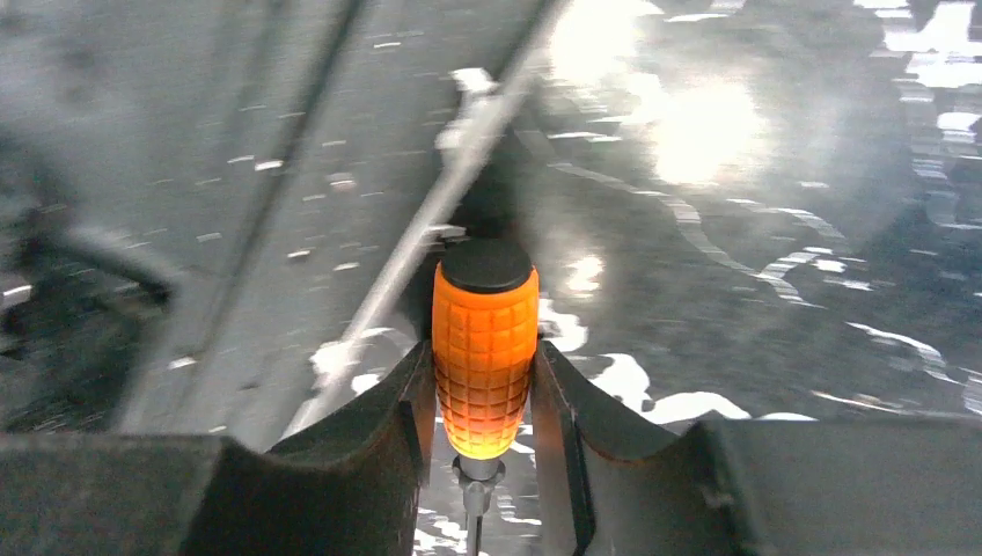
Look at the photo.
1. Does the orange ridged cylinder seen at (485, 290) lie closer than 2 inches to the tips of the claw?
yes
